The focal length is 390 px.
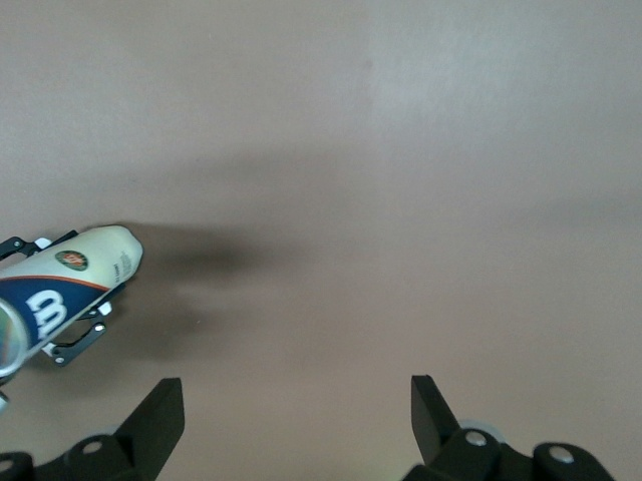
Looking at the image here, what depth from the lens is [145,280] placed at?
502 mm

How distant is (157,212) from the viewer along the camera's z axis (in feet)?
1.56

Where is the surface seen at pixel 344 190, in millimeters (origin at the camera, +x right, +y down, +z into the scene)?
(25, -61, 460)

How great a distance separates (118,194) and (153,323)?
0.18 m

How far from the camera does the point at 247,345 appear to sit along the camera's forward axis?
527 mm

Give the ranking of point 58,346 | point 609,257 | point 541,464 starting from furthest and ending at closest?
point 609,257 → point 58,346 → point 541,464

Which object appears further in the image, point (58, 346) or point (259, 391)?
point (259, 391)

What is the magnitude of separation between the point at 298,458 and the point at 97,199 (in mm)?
463

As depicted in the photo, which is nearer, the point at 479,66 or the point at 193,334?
the point at 479,66

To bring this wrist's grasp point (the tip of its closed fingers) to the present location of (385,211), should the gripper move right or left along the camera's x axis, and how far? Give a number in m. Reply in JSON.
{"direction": "right", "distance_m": 0.085}

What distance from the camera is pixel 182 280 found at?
1.641 feet

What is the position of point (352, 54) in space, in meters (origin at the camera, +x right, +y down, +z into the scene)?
(0.031, -0.202, 0.415)

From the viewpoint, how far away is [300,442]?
57.6 centimetres

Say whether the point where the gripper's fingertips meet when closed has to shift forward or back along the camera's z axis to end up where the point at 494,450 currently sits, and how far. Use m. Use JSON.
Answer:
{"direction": "back", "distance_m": 0.064}

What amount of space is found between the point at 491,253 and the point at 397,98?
0.716ft

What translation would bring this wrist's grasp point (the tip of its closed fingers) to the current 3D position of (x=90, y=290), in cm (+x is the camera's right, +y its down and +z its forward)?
(-21.1, -1.4, 20.4)

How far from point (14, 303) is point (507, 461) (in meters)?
0.34

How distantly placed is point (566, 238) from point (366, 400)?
0.34 metres

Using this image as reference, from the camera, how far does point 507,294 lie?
49.2 cm

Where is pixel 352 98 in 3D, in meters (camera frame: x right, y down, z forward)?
(0.032, -0.159, 0.428)

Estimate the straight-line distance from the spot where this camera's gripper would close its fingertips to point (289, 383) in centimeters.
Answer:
40.6

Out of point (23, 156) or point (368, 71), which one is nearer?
point (368, 71)

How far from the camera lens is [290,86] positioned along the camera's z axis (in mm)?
427

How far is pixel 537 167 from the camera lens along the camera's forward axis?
1.457 ft

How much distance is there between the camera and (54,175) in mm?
463

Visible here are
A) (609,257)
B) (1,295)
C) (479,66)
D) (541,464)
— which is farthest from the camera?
(609,257)

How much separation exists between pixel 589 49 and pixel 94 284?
0.56 metres
